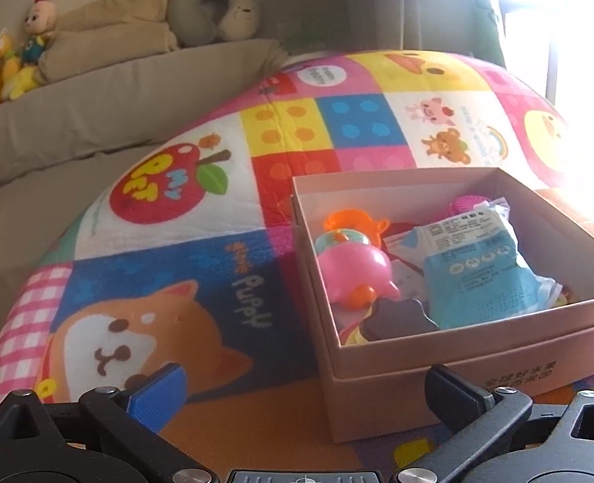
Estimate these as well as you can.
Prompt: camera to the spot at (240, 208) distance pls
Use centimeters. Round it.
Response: 39 cm

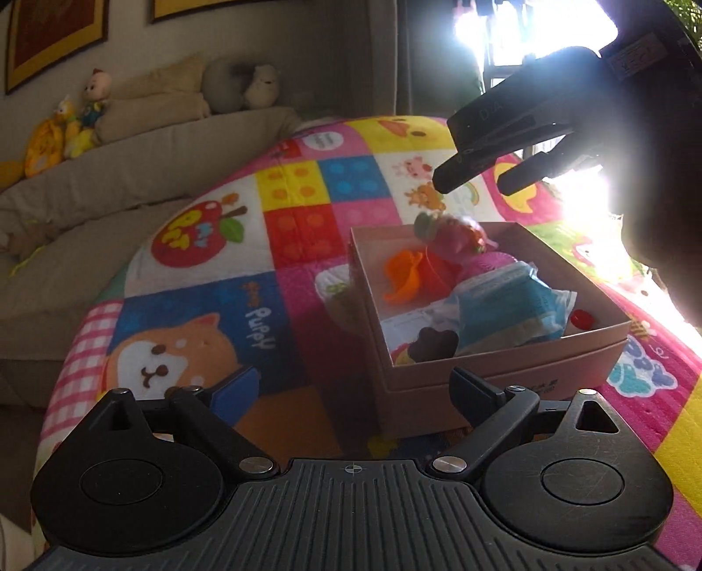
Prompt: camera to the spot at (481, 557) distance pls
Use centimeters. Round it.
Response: 4 cm

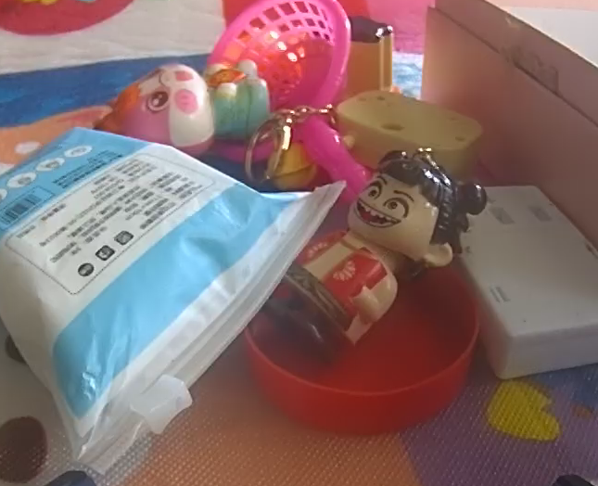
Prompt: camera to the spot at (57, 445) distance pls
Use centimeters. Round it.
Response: 16 cm

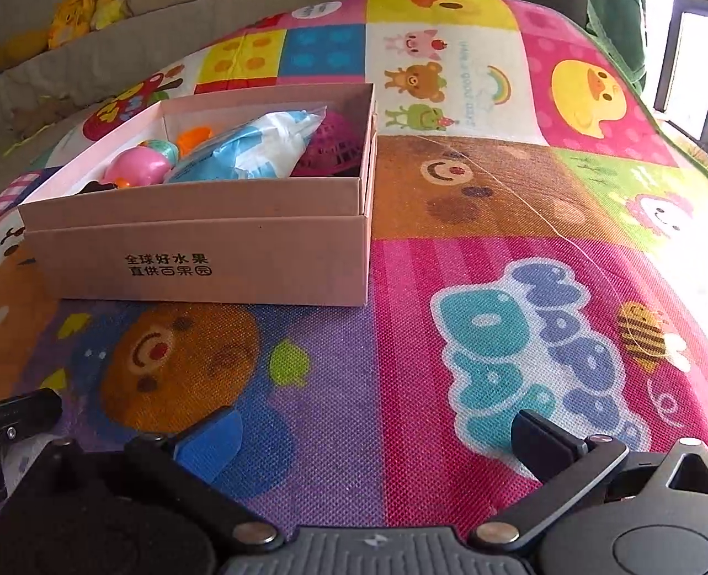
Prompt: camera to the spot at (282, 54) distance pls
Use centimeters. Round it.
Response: 44 cm

